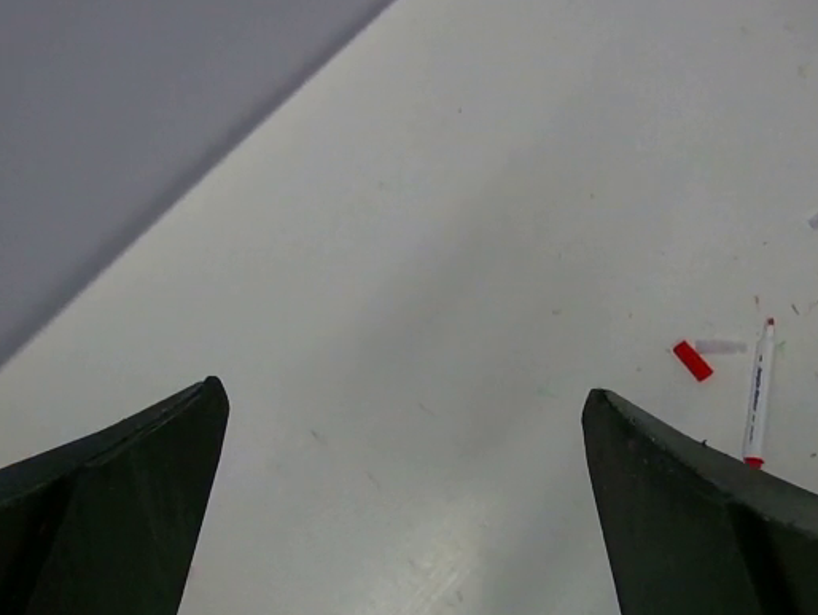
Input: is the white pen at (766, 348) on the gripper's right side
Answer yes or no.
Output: yes
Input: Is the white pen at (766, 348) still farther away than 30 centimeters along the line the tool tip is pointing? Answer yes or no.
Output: no
